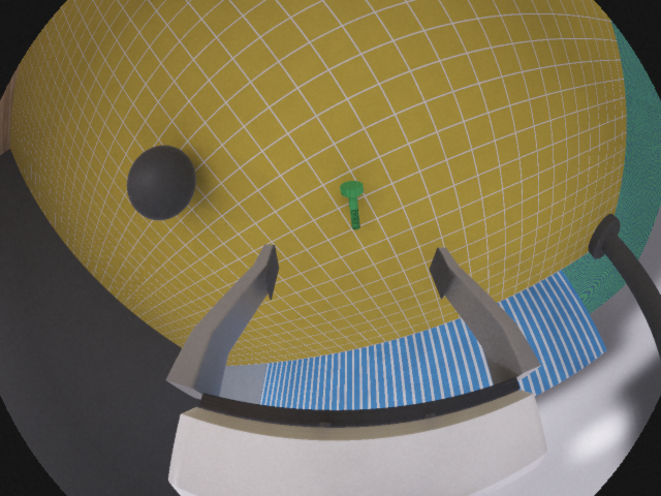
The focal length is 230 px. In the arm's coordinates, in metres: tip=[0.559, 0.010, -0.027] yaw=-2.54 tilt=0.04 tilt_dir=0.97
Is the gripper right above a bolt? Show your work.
Bolt: pixel (351, 192)
Where the gripper would land: (353, 200)
Error right in the picture ~ -0.002 m
Error up in the picture ~ 0.009 m
Picture right, in the arm's axes = (cos(yaw), sin(yaw)) = (cos(-2.54), sin(-2.54)) = (-0.824, -0.566)
Picture up, in the arm's axes = (-sin(yaw), cos(yaw)) = (0.566, -0.824)
Move = error right * picture right + error up * picture up = -0.002 * (-0.824, -0.566) + 0.009 * (0.566, -0.824) = (0.007, -0.006) m
Target = tip + move = (0.559, 0.010) + (0.007, -0.006) = (0.566, 0.004) m
Length of the move = sqrt(0.007**2 + (-0.006)**2) = 0.009 m
Lined up (within 0.02 m)? 0.009 < 0.02, so yes
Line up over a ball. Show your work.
Ball: pixel (161, 182)
Where the gripper would land: (353, 200)
Error right in the picture ~ -0.144 m
Error up in the picture ~ 0.039 m
Picture right, in the arm's axes = (cos(yaw), sin(yaw)) = (cos(-2.54), sin(-2.54)) = (-0.824, -0.566)
Picture up, in the arm's axes = (-sin(yaw), cos(yaw)) = (0.566, -0.824)
Move = error right * picture right + error up * picture up = -0.144 * (-0.824, -0.566) + 0.039 * (0.566, -0.824) = (0.141, 0.049) m
Target = tip + move = (0.559, 0.010) + (0.141, 0.049) = (0.700, 0.059) m
Length of the move = sqrt(0.141**2 + 0.049**2) = 0.149 m
Lined up before the move (within 0.02 m)? 0.149 >= 0.02, so no
